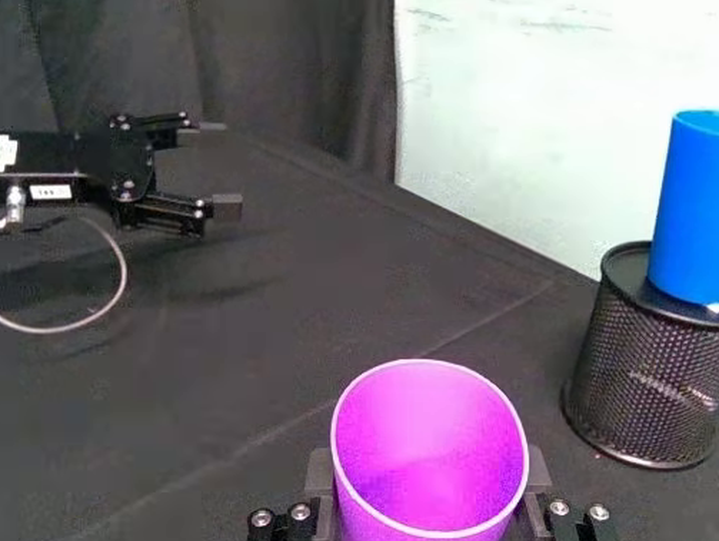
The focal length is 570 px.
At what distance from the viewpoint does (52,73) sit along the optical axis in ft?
2.332

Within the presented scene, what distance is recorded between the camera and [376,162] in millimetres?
1036

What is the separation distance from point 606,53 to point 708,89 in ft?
0.439

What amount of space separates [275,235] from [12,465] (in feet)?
0.967

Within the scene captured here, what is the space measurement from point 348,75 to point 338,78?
2.0cm

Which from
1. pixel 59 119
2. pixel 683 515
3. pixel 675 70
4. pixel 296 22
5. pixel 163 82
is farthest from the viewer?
pixel 296 22

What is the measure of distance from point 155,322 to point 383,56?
70.5cm

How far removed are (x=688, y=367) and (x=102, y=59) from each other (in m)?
0.753

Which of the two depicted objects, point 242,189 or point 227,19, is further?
point 227,19

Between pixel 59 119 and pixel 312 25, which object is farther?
pixel 312 25

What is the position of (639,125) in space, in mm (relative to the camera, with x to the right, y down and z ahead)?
(342, -177, 674)

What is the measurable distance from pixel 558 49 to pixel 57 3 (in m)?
0.622

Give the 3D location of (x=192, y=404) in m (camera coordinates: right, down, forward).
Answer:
(-0.099, 0.080, 0.337)

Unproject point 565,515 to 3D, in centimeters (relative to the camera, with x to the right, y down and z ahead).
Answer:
(5.2, 6.2, 13.7)

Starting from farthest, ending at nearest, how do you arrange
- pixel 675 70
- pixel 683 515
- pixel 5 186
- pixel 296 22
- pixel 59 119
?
pixel 296 22
pixel 59 119
pixel 675 70
pixel 5 186
pixel 683 515

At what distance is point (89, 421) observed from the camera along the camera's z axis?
322mm

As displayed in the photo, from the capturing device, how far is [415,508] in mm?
181

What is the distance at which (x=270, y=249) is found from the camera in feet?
1.674

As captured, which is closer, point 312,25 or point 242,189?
point 242,189

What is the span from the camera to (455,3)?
865 mm

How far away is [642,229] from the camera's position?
70.9 centimetres

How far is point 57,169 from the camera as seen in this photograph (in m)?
0.342

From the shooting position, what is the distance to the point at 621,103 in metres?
0.686
